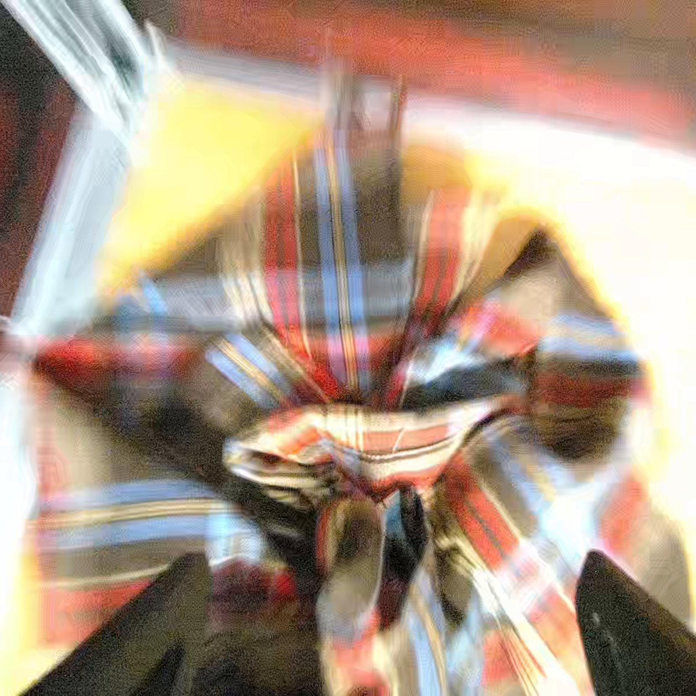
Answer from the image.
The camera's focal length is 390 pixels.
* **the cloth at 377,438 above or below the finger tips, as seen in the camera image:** above
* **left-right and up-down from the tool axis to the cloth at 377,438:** 0.3 centimeters right / 2.7 centimeters down
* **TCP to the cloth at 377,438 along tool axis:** 7.9 centimeters
